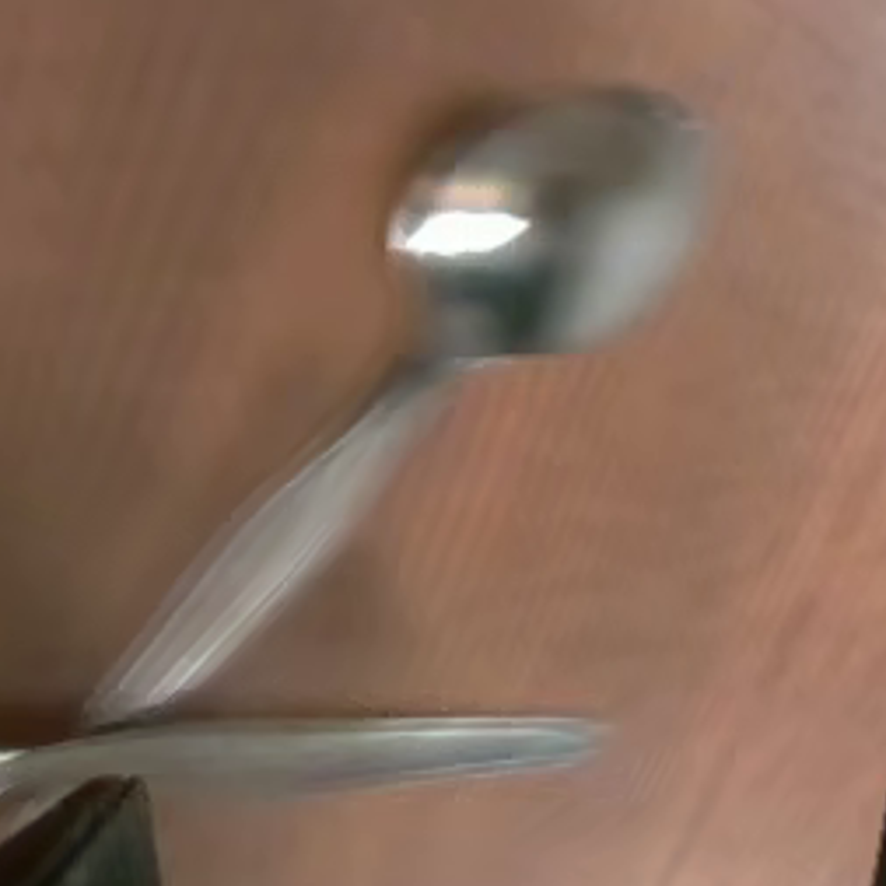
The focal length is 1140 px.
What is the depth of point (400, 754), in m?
0.17
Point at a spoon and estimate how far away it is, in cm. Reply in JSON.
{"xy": [548, 218], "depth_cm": 13.9}
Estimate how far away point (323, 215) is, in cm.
14.0
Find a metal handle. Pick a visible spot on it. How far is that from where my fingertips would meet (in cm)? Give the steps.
Where the fingertips would meet: pixel (498, 837), depth: about 9.5 cm
Metal handle: pixel (281, 541), depth: about 15.4 cm
Forward = object depth - fingertip depth = 15.4 - 9.5 = 5.9 cm
Right of the fingertips: about -2.9 cm
Down from the fingertips: about -1.8 cm
Total distance = sqrt(forward^2 + right^2 + down^2) = sqrt(5.9^2 + (-2.9)^2 + (-1.8)^2) = 6.8 cm
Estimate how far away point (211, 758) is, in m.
0.17
